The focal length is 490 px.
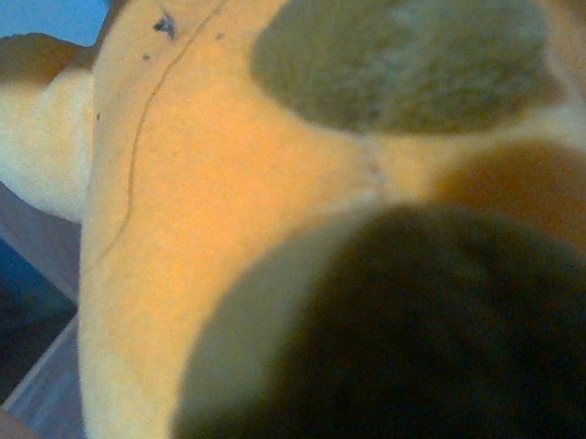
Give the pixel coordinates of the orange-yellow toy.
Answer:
(230,229)

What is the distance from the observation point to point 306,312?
7.6 centimetres

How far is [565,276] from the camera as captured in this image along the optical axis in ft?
0.262

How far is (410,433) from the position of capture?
6.7cm

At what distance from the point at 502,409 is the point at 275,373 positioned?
0.032m

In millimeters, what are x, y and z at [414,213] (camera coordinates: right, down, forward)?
(20, -1, 81)

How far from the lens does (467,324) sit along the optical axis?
73 millimetres

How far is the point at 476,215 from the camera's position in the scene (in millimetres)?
82

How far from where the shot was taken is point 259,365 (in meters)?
0.074

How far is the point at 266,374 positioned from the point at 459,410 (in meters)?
0.027

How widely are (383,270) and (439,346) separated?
14 millimetres

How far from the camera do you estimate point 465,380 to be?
70 millimetres

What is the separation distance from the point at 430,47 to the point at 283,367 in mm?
59

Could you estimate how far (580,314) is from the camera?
0.253 feet

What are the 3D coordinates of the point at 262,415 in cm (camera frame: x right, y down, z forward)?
(-0.5, 2.9, 7.2)
